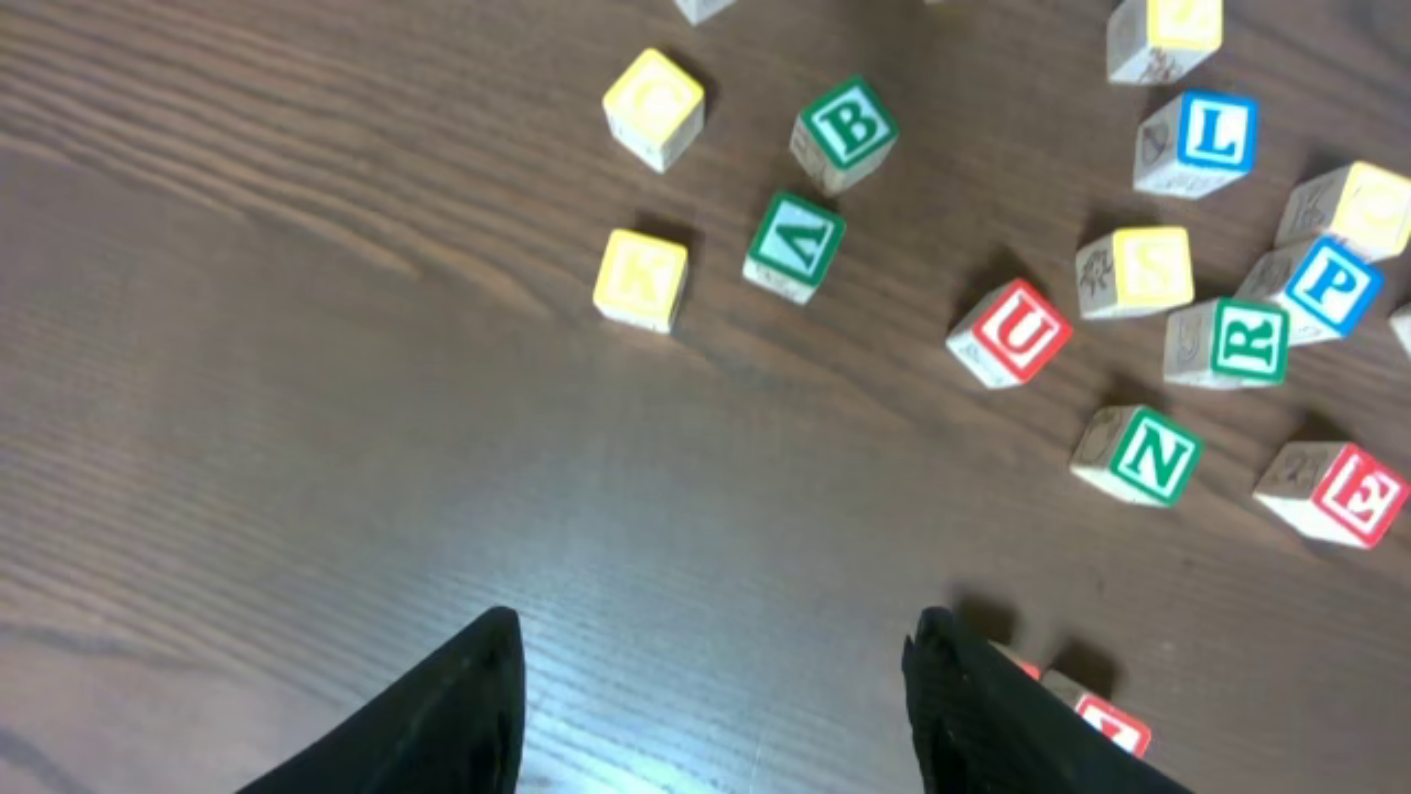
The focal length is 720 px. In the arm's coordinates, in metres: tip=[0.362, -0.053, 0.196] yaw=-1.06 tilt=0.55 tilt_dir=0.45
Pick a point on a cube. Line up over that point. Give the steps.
Cube: at (1330, 488)
Going straight down, the gripper lands at: (691, 521)
Gap right in the image ≈ 0.244 m
Gap up in the image ≈ 0.017 m
Image right, in the arm's axes = (cos(yaw), sin(yaw)) = (cos(-1.06), sin(-1.06)) = (0.489, -0.872)
Image up, in the arm's axes = (-sin(yaw), cos(yaw)) = (0.872, 0.489)
Move = gap right * image right + gap up * image up = 0.244 * (0.489, -0.872) + 0.017 * (0.872, 0.489) = (0.134, -0.204) m
Goal = tip + move = (0.362, -0.053) + (0.134, -0.204) = (0.496, -0.257) m
Distance to move = sqrt(0.134^2 + (-0.204)^2) = 0.244 m
Lined up to begin with (within 0.02 m)? 0.244 >= 0.02, so no
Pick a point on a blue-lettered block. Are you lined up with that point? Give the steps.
Blue-lettered block: at (1198, 142)
Going straight down, the gripper lands at: (691, 521)
Gap right in the image ≈ 0.197 m
Gap up in the image ≈ 0.152 m
Image right, in the arm's axes = (cos(yaw), sin(yaw)) = (cos(-1.06), sin(-1.06)) = (0.489, -0.872)
Image up, in the arm's axes = (-sin(yaw), cos(yaw)) = (0.872, 0.489)
Move = gap right * image right + gap up * image up = 0.197 * (0.489, -0.872) + 0.152 * (0.872, 0.489) = (0.229, -0.097) m
Goal = tip + move = (0.362, -0.053) + (0.229, -0.097) = (0.591, -0.150) m
Distance to move = sqrt(0.229^2 + (-0.097)^2) = 0.249 m
Lined up (within 0.02 m)? 0.249 >= 0.02, so no
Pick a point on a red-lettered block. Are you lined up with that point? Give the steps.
Red-lettered block: at (1006, 340)
Going straight down, the gripper lands at: (691, 521)
Gap right in the image ≈ 0.119 m
Gap up in the image ≈ 0.072 m
Image right, in the arm's axes = (cos(yaw), sin(yaw)) = (cos(-1.06), sin(-1.06)) = (0.489, -0.872)
Image up, in the arm's axes = (-sin(yaw), cos(yaw)) = (0.872, 0.489)
Move = gap right * image right + gap up * image up = 0.119 * (0.489, -0.872) + 0.072 * (0.872, 0.489) = (0.121, -0.069) m
Goal = tip + move = (0.362, -0.053) + (0.121, -0.069) = (0.483, -0.122) m
Distance to move = sqrt(0.121^2 + (-0.069)^2) = 0.139 m
Lined up (within 0.02 m)? 0.139 >= 0.02, so no
